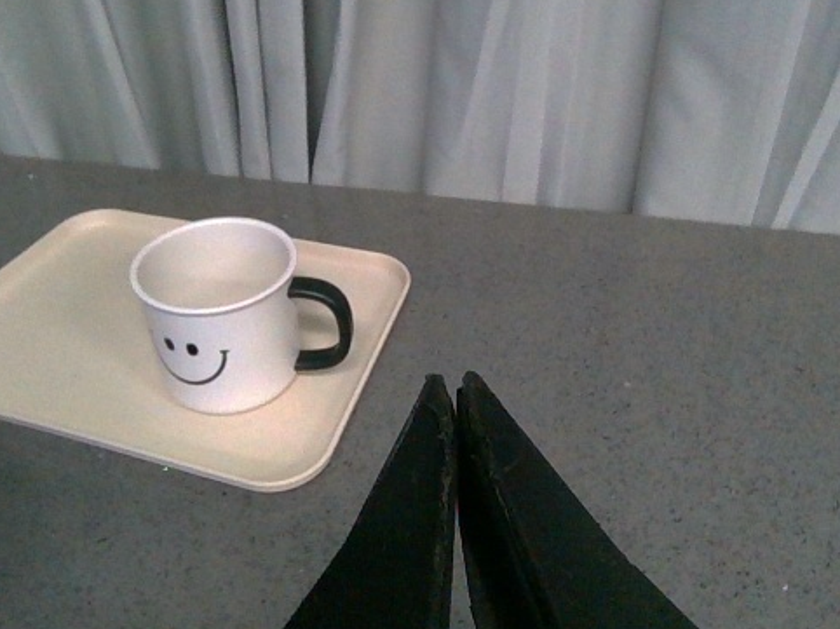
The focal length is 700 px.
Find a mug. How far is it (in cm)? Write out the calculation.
Location: (216, 283)
Opposite edges: (214, 218), (275, 396)
Size in pixels = sqrt((275 - 214)**2 + (396 - 218)**2) = 188 px
Physical size ~ 11.6 cm
Depth = focal length * physical size / size in pixels = 700 * 11.6 / 188 = 43.2 cm
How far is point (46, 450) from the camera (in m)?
0.393
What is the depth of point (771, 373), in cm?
44.6
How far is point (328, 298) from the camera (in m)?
0.395
